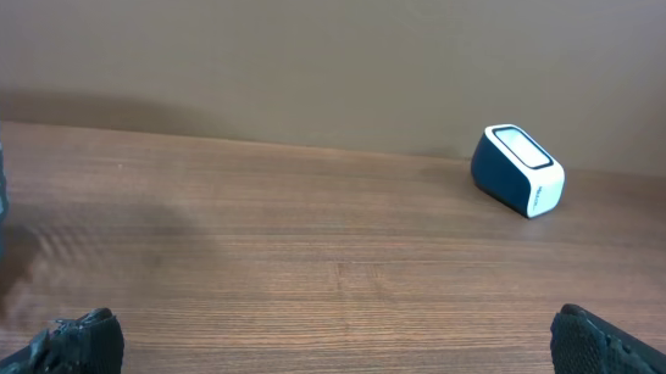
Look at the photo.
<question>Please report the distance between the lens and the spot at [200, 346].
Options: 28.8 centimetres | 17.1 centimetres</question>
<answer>28.8 centimetres</answer>
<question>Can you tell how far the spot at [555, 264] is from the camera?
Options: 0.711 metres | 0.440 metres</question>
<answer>0.440 metres</answer>
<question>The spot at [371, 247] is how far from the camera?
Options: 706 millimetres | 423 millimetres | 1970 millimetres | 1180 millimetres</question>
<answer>423 millimetres</answer>
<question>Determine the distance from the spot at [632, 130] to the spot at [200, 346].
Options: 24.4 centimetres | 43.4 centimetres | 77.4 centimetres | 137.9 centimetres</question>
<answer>77.4 centimetres</answer>
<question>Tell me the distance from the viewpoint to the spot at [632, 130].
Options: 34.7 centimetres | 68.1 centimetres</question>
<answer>68.1 centimetres</answer>
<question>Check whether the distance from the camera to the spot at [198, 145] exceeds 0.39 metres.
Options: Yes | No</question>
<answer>Yes</answer>
